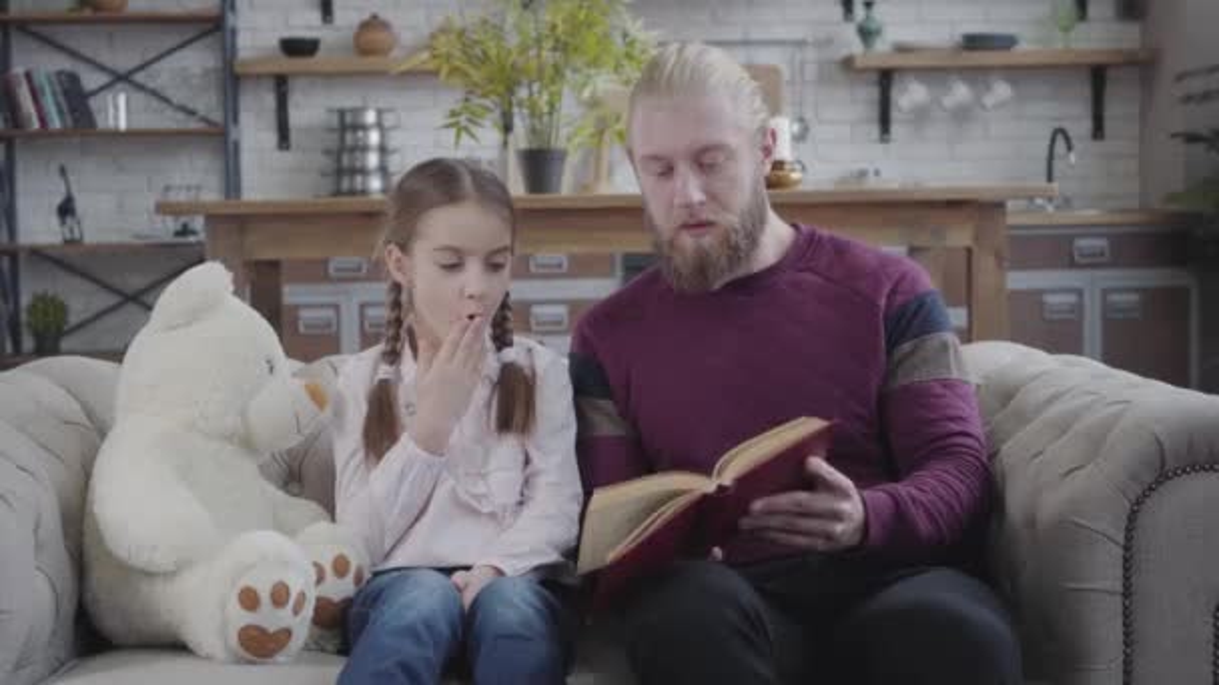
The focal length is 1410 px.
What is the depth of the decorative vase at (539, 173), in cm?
322.5
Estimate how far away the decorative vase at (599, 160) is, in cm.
356.2
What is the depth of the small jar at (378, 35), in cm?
594.5
